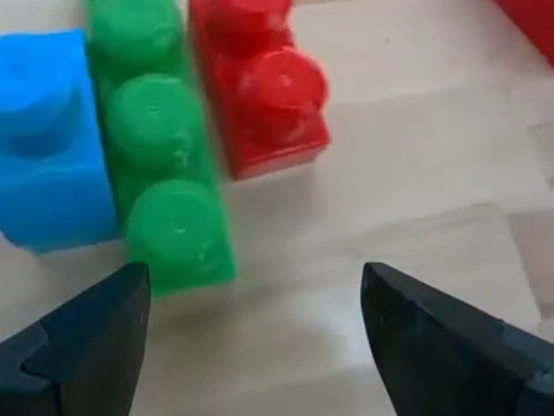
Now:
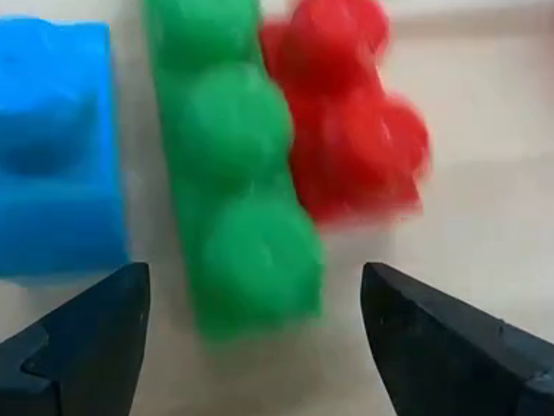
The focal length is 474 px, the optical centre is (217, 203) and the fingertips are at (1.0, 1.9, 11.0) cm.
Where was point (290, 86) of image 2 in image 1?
[214, 51]
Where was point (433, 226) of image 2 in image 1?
[349, 158]
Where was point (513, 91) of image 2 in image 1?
[421, 37]
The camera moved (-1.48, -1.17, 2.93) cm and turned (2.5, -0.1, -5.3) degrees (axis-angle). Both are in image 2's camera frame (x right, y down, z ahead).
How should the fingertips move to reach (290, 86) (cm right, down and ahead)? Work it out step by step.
In image 1: (214, 51)
Lens distortion: small
Corrected for the turn = (214, 51) rotated by (-2.5, 0.1, 5.3) degrees = (228, 74)
Shift in x = 228 − 290 = -62 px
Pixels from centre = 228 − 217 = 11 px
Depth = (focal length × move right − pixels from centre × move ahead) / shift = (474 × (-1.48) − 11 × 2.93) / (-62) = (-701.52 − 32.23) / (-62) = -733.75 / (-62) = 11.8 cm
Right of the camera = (x − centre x) × depth / focal length = (290 − 217) × 11.8 / 474 = 1.8 cm
Down from the camera = (y − centre y) × depth / focal length = (86 − 203) × 11.8 / 474 = -2.9 cm
From the fingertips = (right, down, depth) − fingertips = (1.8, -2.9, 11.8) − (1.0, 1.9, 11.0) = (0.8, -4.8, 0.8) cm
Is that point where the fingertips would close? no
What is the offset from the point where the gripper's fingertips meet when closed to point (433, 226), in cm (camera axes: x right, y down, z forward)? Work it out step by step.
In image 1: (349, 158)
Lens distortion: small
Corrected for the turn = (349, 158) rotated by (-2.5, 0.1, 5.3) degrees = (352, 191)
Shift in x = 352 − 433 = -81 px
Pixels from centre = 352 − 217 = 135 px
Depth = (focal length × move right − pixels from centre × move ahead) / shift = (474 × (-1.48) − 135 × 2.93) / (-81) = (-701.52 − 395.55) / (-81) = -1097.07 / (-81) = 13.5 cm
Right of the camera = (x − centre x) × depth / focal length = (433 − 217) × 13.5 / 474 = 6.2 cm
Down from the camera = (y − centre y) × depth / focal length = (226 − 203) × 13.5 / 474 = 0.7 cm
From the fingertips = (right, down, depth) − fingertips = (6.2, 0.7, 13.5) − (1.0, 1.9, 11.0) = (5.2, -1.2, 2.5) cm
Is that point where the fingertips would close? no
